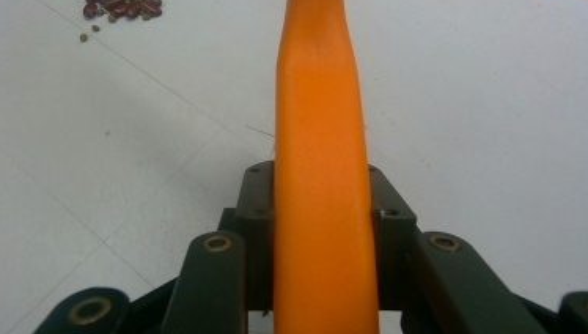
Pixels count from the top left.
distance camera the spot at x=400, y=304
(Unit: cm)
8.0 cm.
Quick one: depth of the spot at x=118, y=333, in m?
0.052 m.
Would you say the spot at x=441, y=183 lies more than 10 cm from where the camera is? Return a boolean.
True
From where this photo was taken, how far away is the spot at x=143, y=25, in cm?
24.4 cm.
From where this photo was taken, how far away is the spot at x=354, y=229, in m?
0.077 m.
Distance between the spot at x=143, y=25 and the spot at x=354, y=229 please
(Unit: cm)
23.8 cm.
